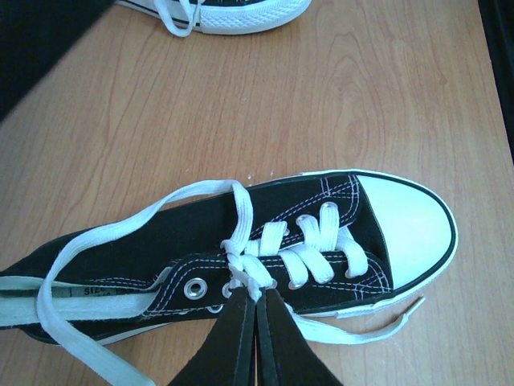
Where does the shoe at column 207, row 16 sit relative to the end effector, in its frame, along all three axes? Measure in centimetres. No need to be exact. Count right and down and forward as positive. -> (-4, -10, 23)
Estimate the distance from the camera to the toe cap. Measure in centimetres. No need to be exact. -> 18
Looking at the image, is the toe cap situated on the gripper's left or right? -> right
